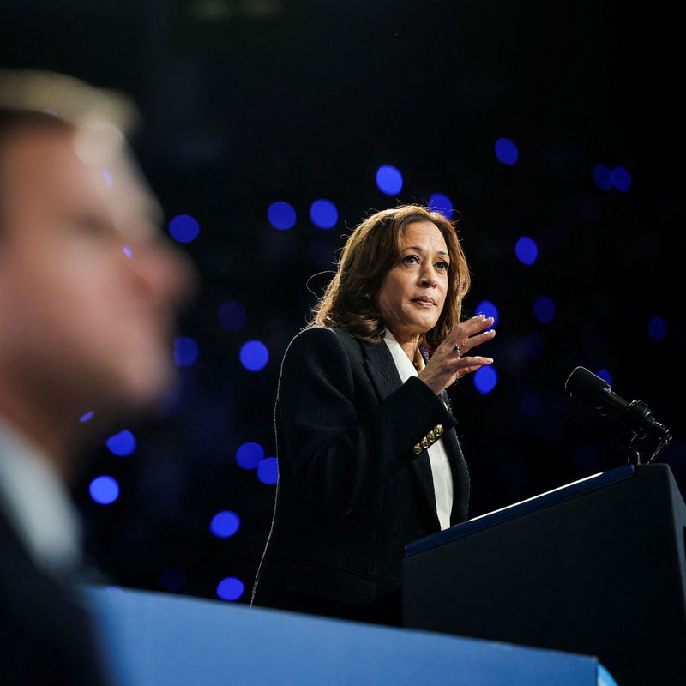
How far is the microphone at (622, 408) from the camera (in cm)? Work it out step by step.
Opposite edges: (568, 376), (670, 438)
Real size across the view: about 18.8 cm
Size in pixels = sqrt((670 - 568)^2 + (438 - 376)^2) = 119 px
Focal length: about 4240 px
Depth = focal length * real size / size in pixels = 4240 * 18.8 / 119 = 669.8 cm
